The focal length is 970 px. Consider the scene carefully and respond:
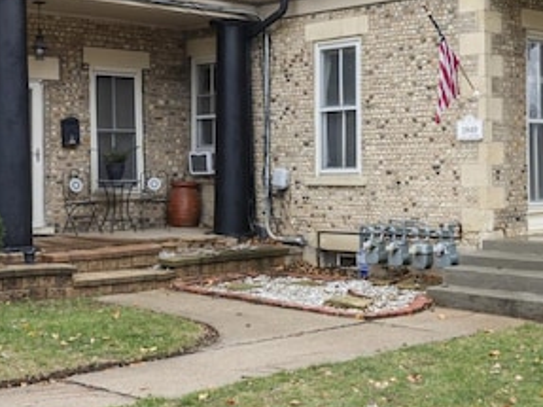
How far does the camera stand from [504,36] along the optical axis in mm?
11466

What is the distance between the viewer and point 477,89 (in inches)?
441

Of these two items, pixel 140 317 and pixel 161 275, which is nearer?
pixel 140 317

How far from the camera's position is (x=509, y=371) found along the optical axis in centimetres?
690

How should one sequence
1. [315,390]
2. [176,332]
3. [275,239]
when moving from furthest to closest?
[275,239] > [176,332] > [315,390]

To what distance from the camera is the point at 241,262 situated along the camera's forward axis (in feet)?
42.6

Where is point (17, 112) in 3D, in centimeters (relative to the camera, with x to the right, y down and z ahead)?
(-295, -108, 1186)

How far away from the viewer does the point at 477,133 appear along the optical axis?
11.2 metres

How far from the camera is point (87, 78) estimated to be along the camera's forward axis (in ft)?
48.3

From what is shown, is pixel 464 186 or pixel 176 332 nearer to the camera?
pixel 176 332

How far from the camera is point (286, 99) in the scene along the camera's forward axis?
1392cm

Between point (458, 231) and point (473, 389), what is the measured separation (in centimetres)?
517

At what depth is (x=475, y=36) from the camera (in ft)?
37.0

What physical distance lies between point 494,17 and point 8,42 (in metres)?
5.76

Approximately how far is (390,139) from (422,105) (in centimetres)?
69

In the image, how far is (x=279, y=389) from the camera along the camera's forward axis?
6.53 meters

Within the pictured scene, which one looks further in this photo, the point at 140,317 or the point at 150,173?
the point at 150,173

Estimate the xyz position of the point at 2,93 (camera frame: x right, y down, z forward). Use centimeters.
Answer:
(-311, -129, 1179)

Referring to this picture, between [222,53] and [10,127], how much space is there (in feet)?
11.4

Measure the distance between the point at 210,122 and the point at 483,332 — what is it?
7.86m

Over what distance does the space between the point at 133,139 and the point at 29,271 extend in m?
4.80

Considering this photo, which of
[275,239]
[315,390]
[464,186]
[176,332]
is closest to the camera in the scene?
[315,390]

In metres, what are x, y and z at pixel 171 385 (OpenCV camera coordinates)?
(-0.67, 1.24, 6.82)
